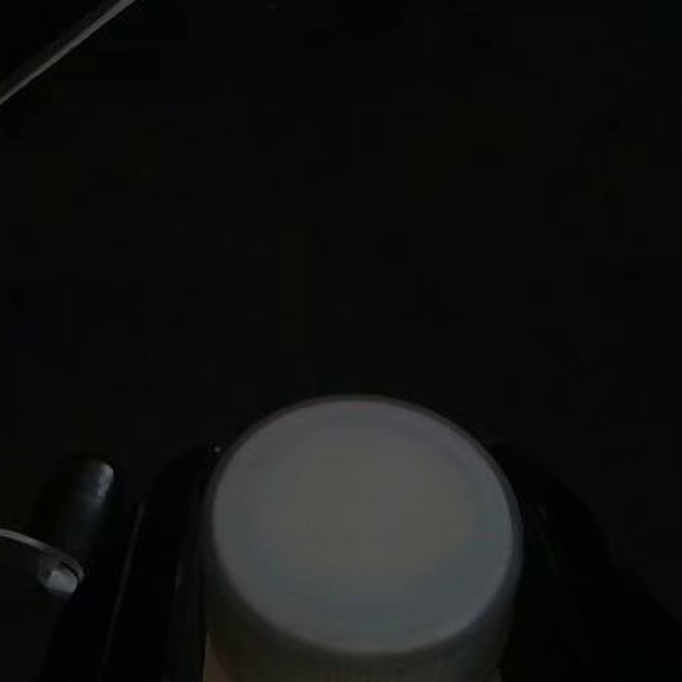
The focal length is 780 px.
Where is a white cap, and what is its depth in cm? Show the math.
Pixel: (364, 522)
Endpoints: (209, 564), (518, 564)
Size in the image = 518 - 209 = 309 px
Real size: about 3.1 cm
Distance = focal length * real size / size in the image = 780 * 3.1 / 309 = 7.8 cm
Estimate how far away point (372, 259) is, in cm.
60.4
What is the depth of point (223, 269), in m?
0.596
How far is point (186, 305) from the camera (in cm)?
59.1
